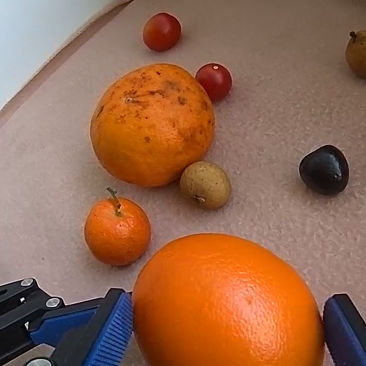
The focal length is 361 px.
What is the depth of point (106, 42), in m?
0.315
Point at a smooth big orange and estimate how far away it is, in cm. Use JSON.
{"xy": [229, 329], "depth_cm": 9.9}
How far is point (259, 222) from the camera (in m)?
0.182
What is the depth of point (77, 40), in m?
0.332
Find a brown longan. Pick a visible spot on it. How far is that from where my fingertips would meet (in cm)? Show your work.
Where the fingertips would meet: at (227, 306), depth ≈ 12.9 cm
Brown longan: at (205, 186), depth ≈ 18.2 cm
Forward = object depth - fingertip depth = 18.2 - 12.9 = 5.3 cm
Right of the fingertips ≈ -1.1 cm
Down from the fingertips ≈ -4.7 cm
Distance = √(forward² + right² + down²) = √(5.3² + (-1.1)² + (-4.7)²) = 7.2 cm
